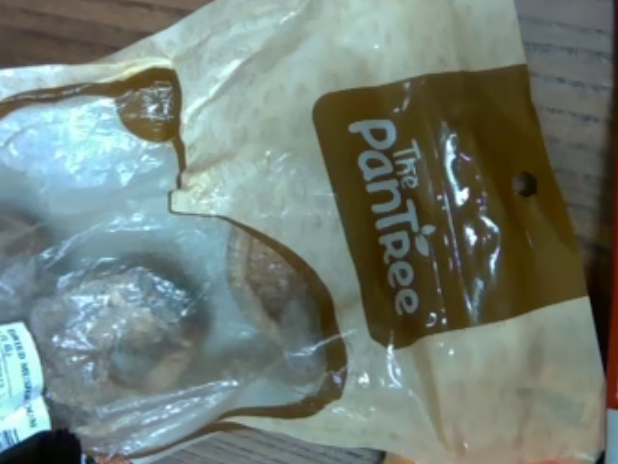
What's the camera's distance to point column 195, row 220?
17.6 cm
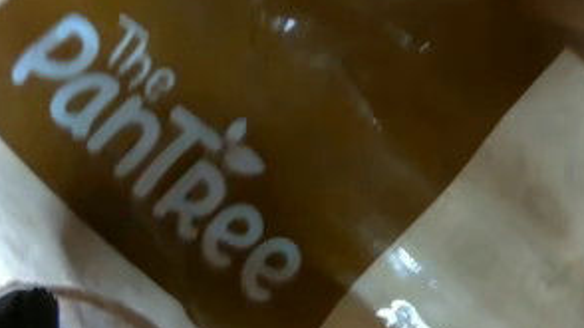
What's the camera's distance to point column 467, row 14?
9.7 cm
